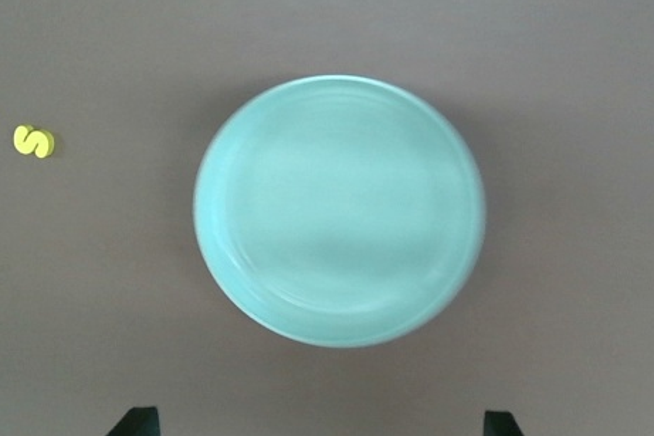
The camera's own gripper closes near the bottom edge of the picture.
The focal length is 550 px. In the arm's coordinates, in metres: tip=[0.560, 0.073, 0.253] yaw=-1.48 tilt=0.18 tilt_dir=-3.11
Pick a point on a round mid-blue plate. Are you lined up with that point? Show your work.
Round mid-blue plate: at (339, 192)
Spot straight below the gripper: (348, 204)
Error right in the image ~ -0.006 m
Error up in the image ~ 0.010 m
Image right, in the arm's axes = (cos(yaw), sin(yaw)) = (cos(-1.48), sin(-1.48)) = (0.091, -0.996)
Image up, in the arm's axes = (-sin(yaw), cos(yaw)) = (0.996, 0.091)
Move = error right * image right + error up * image up = -0.006 * (0.091, -0.996) + 0.010 * (0.996, 0.091) = (0.009, 0.007) m
New position = tip + move = (0.560, 0.073) + (0.009, 0.007) = (0.569, 0.080) m
Length of the move = sqrt(0.009**2 + 0.007**2) = 0.011 m
Lined up (within 0.02 m)? 0.011 < 0.02, so yes
